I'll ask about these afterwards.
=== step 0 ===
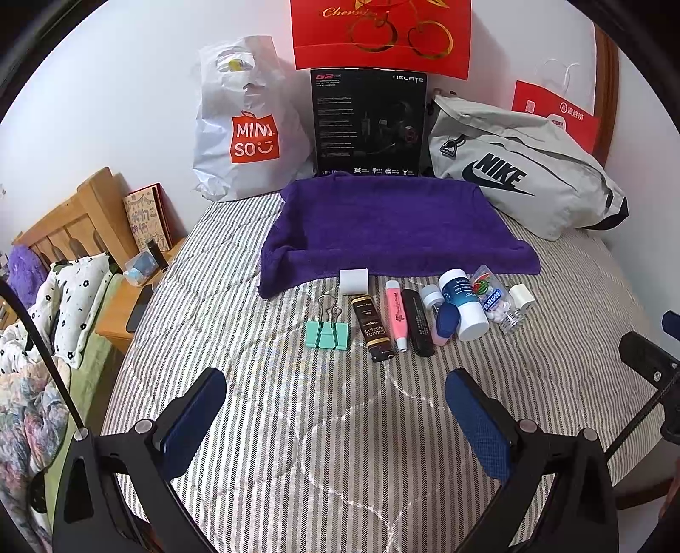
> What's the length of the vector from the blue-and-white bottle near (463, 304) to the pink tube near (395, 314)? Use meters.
0.072 m.
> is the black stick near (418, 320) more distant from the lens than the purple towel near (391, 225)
Nope.
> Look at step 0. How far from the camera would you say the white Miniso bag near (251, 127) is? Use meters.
0.348 m.
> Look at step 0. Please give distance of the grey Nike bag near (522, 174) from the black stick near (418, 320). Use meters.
0.337 m.
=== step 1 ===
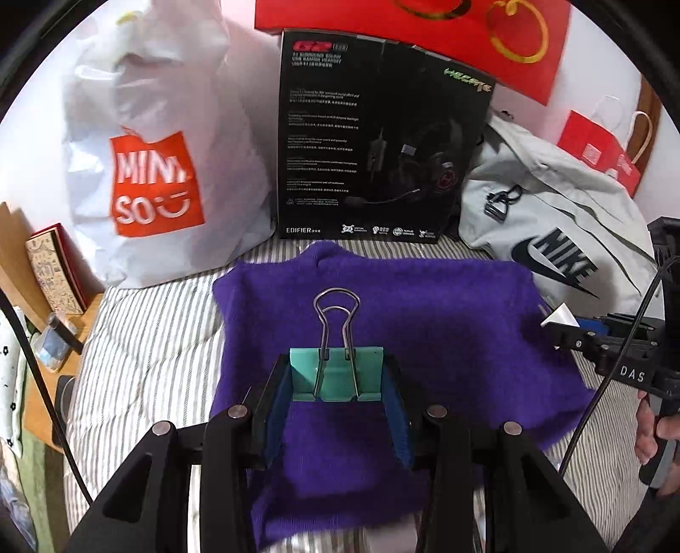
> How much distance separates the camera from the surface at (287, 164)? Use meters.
0.228 m.
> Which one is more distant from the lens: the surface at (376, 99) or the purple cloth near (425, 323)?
The purple cloth near (425, 323).
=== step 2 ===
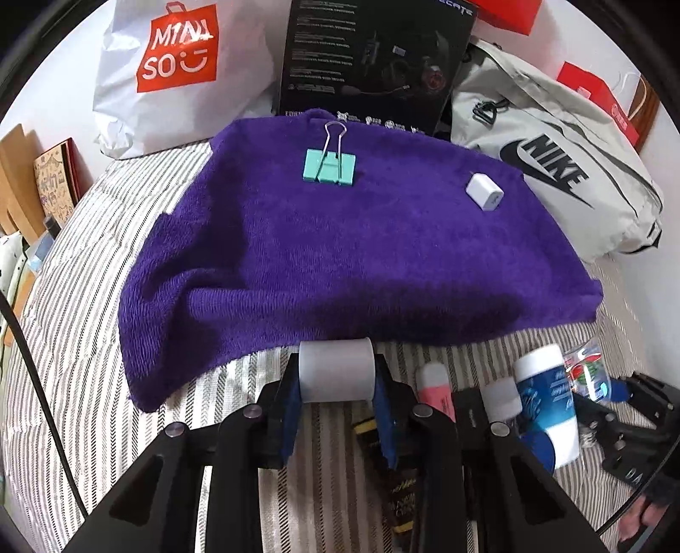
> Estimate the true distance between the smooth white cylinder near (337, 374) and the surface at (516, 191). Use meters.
0.298 m.
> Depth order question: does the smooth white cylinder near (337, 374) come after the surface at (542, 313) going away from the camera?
Nope.
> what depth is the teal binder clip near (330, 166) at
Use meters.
0.197 m.
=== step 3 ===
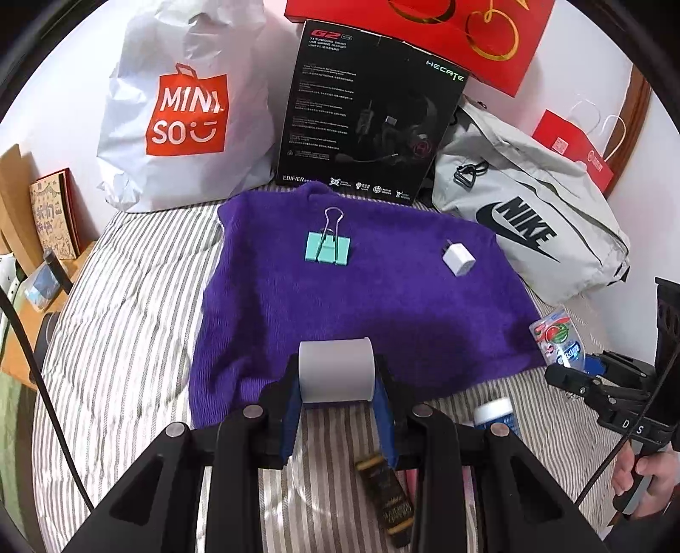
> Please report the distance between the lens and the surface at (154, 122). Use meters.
0.164 m.
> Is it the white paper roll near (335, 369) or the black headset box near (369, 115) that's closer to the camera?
The white paper roll.
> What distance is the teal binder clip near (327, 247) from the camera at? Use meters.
0.251 m.
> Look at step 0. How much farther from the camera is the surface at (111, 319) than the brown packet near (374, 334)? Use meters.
0.264 m.
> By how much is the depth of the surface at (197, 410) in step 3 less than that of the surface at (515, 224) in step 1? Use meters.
0.144 m.
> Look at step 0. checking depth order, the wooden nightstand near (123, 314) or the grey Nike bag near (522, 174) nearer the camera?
The grey Nike bag.
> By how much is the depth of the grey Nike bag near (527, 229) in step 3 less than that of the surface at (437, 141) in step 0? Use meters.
0.142 m.
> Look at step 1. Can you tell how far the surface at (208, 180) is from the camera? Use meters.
0.161 m.
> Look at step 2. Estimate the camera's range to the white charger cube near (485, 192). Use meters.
0.213 m.
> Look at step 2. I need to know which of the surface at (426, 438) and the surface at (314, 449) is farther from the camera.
The surface at (314, 449).
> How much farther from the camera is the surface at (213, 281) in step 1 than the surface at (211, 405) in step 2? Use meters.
0.146 m.
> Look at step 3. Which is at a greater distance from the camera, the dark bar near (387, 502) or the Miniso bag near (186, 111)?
The Miniso bag.
